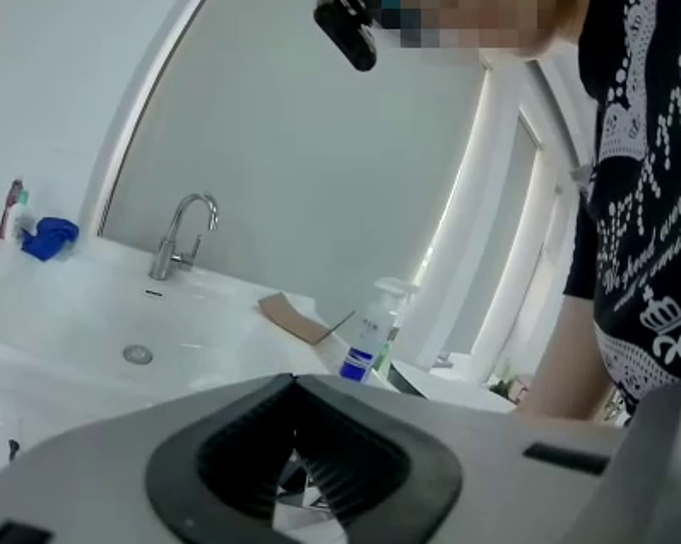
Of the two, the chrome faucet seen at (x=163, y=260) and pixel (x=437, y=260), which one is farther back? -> That would be pixel (x=437, y=260).
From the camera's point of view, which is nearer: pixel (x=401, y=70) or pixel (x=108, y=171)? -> Pixel (x=108, y=171) is nearer.
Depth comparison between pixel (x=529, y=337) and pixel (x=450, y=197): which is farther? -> Pixel (x=529, y=337), by depth.
